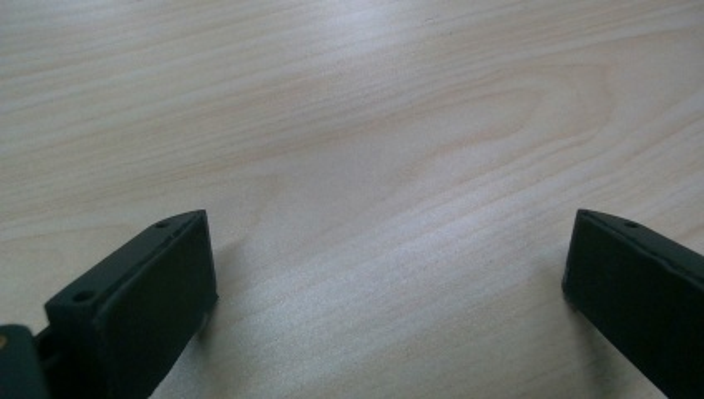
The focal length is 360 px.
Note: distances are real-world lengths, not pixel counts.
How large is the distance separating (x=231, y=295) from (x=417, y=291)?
6.2cm

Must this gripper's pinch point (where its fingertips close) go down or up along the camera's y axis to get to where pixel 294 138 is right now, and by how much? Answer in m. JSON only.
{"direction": "up", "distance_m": 0.032}

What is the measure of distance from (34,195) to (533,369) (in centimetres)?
18.5

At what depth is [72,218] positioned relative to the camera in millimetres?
129

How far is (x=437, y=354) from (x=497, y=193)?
63 mm

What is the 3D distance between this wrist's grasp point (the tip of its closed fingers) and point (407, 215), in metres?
0.022

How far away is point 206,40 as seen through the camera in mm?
164

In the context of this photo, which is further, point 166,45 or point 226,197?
point 166,45

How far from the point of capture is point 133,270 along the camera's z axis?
66 mm

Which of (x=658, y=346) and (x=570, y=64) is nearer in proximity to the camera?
(x=658, y=346)

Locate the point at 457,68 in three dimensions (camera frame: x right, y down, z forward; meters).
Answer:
(0.047, -0.059, 0.161)

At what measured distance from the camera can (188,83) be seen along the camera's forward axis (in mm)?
154

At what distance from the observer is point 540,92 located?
157 millimetres

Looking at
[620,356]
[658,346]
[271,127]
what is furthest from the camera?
[271,127]

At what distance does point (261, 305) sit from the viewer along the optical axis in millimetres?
119

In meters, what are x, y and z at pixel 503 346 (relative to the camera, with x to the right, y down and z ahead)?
(0.049, 0.047, 0.116)

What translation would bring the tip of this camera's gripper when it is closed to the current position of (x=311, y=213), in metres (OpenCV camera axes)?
(-0.025, -0.002, 0.019)

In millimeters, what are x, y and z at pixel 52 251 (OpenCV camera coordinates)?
(-105, 18, 125)

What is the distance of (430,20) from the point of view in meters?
0.173

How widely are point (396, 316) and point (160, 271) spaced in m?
0.075

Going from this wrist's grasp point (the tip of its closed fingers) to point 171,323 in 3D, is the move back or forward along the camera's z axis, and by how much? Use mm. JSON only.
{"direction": "back", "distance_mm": 39}

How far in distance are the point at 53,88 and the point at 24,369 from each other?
0.151m

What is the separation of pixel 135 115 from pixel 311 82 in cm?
7.4

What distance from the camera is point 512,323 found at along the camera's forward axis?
0.390 ft

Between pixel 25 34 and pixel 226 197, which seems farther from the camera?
pixel 25 34

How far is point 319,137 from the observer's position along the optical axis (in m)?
0.145

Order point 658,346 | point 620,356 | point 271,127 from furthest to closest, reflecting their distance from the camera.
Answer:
point 271,127
point 620,356
point 658,346
